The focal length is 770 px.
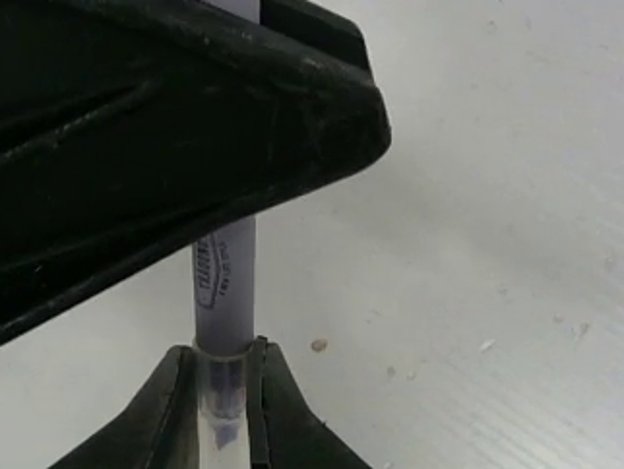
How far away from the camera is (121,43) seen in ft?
0.319

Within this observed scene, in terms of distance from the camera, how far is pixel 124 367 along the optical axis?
280 millimetres

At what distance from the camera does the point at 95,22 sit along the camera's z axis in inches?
3.74

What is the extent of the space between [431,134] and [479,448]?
9.2cm

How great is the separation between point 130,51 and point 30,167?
2.1 centimetres

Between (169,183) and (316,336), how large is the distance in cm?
14.3

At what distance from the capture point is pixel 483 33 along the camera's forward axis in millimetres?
215

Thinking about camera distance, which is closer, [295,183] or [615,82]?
[295,183]

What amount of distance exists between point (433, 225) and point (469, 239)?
1.1 centimetres

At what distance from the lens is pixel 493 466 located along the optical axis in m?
0.223

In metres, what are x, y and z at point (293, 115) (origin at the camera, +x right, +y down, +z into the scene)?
(-0.003, -0.017, 0.109)

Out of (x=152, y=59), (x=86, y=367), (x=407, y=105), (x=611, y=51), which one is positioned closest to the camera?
(x=152, y=59)

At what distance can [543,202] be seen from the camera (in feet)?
0.695

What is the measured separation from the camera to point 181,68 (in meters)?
0.101

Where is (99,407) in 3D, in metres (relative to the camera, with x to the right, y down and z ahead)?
(-0.082, 0.067, 0.287)

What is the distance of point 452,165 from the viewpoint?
0.222 metres

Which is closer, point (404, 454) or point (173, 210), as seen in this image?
point (173, 210)

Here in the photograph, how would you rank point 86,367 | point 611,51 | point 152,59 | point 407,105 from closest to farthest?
point 152,59 → point 611,51 → point 407,105 → point 86,367

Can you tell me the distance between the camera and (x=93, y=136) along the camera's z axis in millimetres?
102

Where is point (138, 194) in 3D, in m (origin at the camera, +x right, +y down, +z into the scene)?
(-0.025, -0.006, 0.109)

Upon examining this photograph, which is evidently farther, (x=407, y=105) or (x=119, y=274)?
(x=407, y=105)

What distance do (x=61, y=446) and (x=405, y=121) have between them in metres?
0.188

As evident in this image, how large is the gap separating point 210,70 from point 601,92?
5.33 inches
